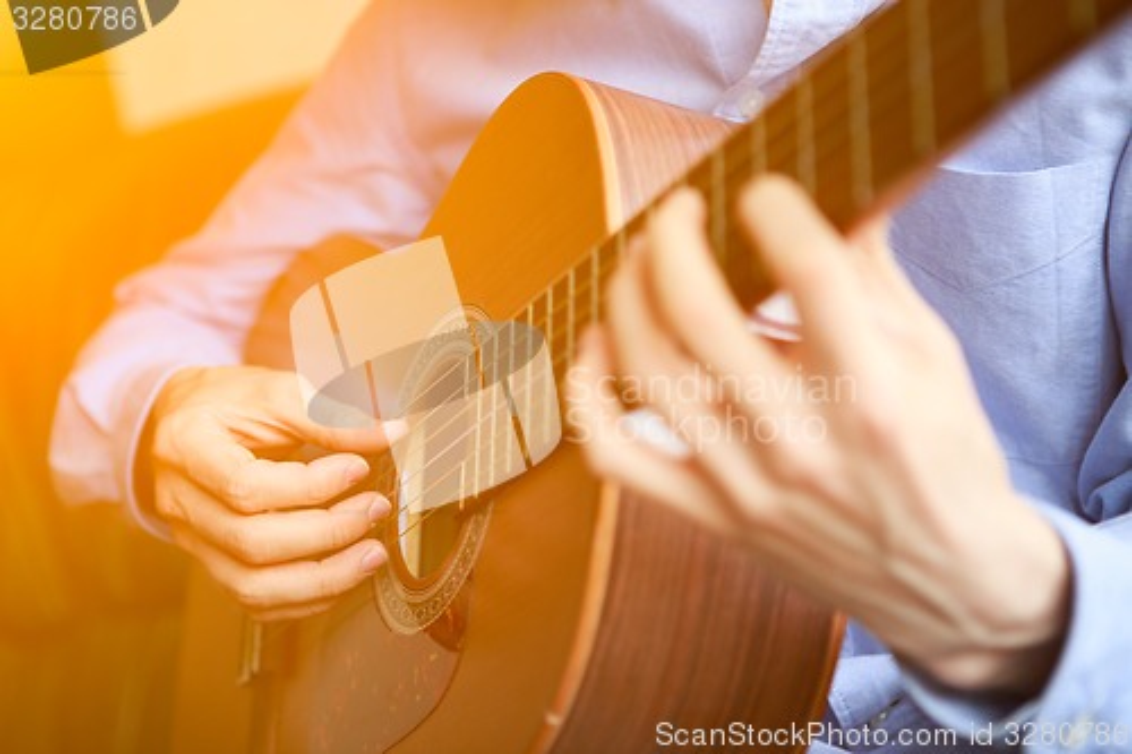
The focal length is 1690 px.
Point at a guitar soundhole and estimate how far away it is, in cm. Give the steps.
Pixel: (435, 499)
Opposite edges: (419, 630), (462, 313)
Size in the image = √((462 - 419)² + (630 - 313)²) = 320 px
Real size ≈ 12.0 cm
Depth = focal length · real size / size in the image = 1690 · 12.0 / 320 = 63.4 cm
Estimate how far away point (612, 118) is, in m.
0.584
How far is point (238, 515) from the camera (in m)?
0.723
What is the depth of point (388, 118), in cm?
82.5
